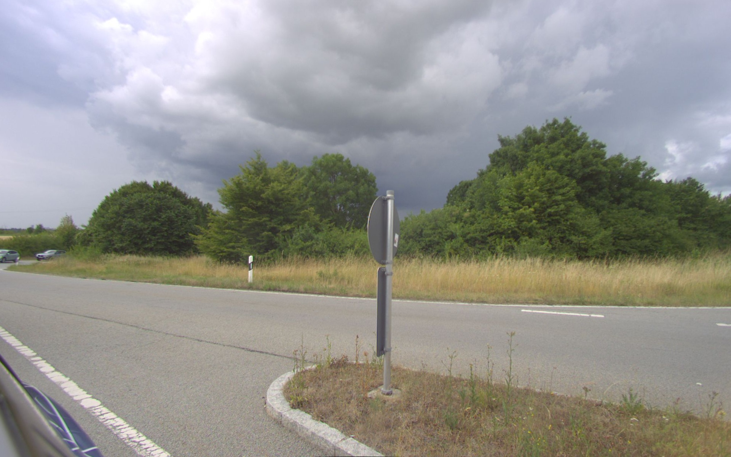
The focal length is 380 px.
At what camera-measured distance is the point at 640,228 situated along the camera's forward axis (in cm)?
2260

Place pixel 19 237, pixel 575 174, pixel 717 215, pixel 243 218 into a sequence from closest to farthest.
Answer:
1. pixel 243 218
2. pixel 575 174
3. pixel 717 215
4. pixel 19 237

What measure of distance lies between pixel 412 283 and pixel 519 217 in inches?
493

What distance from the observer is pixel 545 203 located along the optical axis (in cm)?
2268

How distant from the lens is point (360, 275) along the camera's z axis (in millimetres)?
15832

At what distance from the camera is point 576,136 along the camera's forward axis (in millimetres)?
25550

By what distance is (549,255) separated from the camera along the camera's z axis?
20.0m

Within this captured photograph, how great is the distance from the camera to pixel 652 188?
2505 cm

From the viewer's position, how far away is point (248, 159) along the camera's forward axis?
2215 centimetres

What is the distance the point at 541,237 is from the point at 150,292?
64.3 ft

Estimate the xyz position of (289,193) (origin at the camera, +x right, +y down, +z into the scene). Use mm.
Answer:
(-4047, -1867, 21826)

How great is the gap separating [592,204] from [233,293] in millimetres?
22823

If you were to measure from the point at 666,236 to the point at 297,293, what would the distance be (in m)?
23.2

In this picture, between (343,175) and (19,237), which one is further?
(19,237)

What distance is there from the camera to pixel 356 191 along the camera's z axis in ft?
89.4

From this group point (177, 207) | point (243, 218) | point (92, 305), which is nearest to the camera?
point (92, 305)

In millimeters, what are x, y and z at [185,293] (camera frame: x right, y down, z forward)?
(-5171, 1920, 11266)

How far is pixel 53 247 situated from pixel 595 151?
82.2 metres

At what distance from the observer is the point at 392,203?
126 inches

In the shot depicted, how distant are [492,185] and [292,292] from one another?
56.0ft

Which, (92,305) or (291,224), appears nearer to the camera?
(92,305)

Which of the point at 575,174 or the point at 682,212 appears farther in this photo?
the point at 682,212

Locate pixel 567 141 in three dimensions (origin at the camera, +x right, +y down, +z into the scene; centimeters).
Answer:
(1430, -569, 2611)
